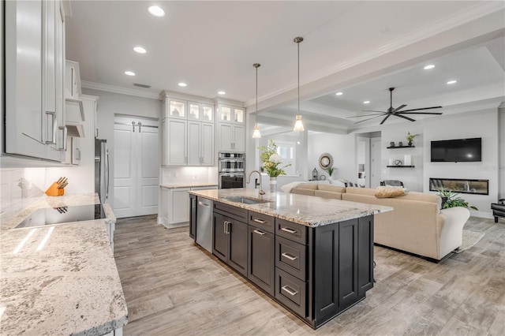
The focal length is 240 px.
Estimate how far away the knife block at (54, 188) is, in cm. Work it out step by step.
Opposite edges: (45, 192), (64, 192)
Actual size ≈ 25.3 cm
Apparent size = 64 - 45 = 19 px
Distance from the camera = focal length × actual size / apparent size = 240 × 25.3 / 19 = 319.6 cm
